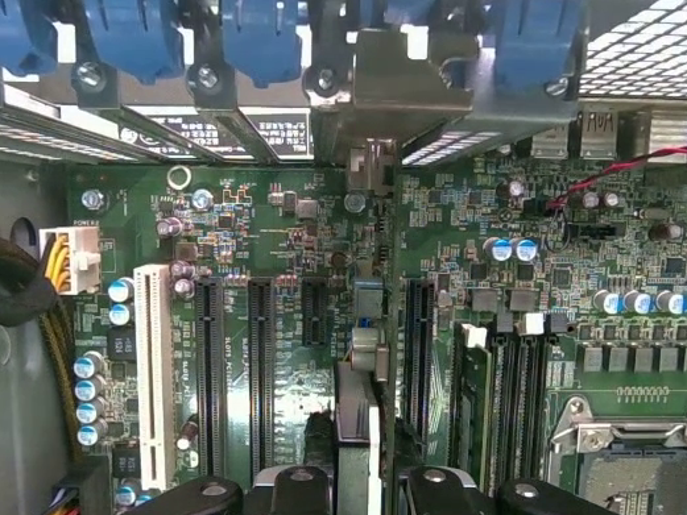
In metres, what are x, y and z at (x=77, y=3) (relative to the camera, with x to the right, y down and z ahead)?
(-0.041, -0.039, 0.080)

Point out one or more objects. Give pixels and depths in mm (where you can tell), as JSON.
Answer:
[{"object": "CPU socket", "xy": [638, 461], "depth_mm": 214}, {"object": "gpu", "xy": [359, 441]}, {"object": "motherboard", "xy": [297, 216], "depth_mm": 201}]

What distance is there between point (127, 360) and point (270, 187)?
0.288ft

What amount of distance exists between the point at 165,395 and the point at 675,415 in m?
0.208

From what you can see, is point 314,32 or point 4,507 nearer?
point 314,32

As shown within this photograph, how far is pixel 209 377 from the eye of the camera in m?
0.203

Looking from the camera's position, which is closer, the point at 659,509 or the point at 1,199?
the point at 1,199

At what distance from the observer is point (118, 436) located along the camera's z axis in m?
0.203

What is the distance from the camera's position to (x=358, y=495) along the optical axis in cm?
12.6

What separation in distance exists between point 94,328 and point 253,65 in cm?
15.6

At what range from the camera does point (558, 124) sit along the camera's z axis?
0.095 m

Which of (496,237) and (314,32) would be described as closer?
(314,32)

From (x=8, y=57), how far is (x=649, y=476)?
0.257m

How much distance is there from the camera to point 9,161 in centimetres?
16.8

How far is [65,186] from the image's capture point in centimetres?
19.7

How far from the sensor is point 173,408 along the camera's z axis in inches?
7.93

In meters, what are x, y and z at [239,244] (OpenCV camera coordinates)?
(-0.040, -0.005, 0.201)

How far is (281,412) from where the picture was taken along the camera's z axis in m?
0.207
